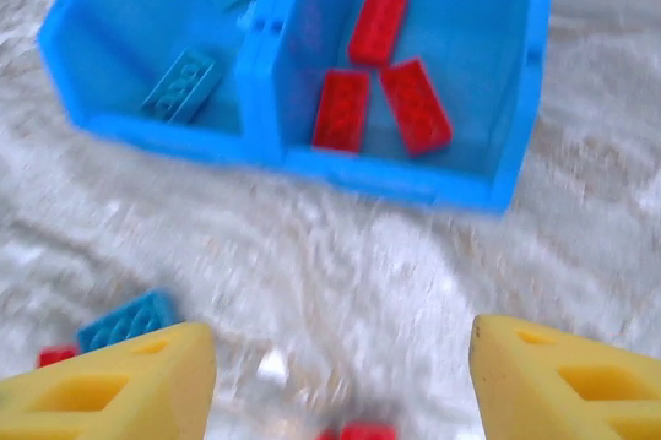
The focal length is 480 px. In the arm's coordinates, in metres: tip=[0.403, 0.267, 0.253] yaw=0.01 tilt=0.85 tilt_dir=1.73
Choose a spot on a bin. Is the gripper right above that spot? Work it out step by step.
Bin: pixel (384, 178)
Spot straight below the gripper: (403, 353)
Offset right in the image ≈ -0.002 m
Offset up in the image ≈ 0.099 m
Image right, in the arm's axes = (cos(yaw), sin(yaw)) = (cos(0.01), sin(0.01)) = (1.000, 0.010)
Image up, in the arm's axes = (-sin(yaw), cos(yaw)) = (-0.010, 1.000)
Move = offset right × image right + offset up × image up = -0.002 × (1.000, 0.010) + 0.099 × (-0.010, 1.000) = (-0.003, 0.099) m
New position = tip + move = (0.403, 0.267) + (-0.003, 0.099) = (0.400, 0.366) m
Length of the move = √((-0.003)² + 0.099²) = 0.099 m
Lined up (within 0.02 m)? 0.099 ≥ 0.02, so no
